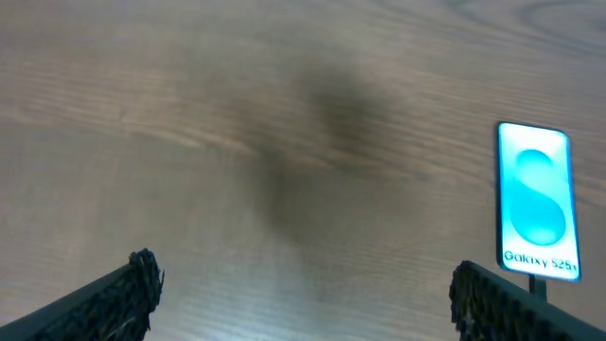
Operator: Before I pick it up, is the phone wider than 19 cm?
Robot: no
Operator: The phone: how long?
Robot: It comes to about 15.7 cm.
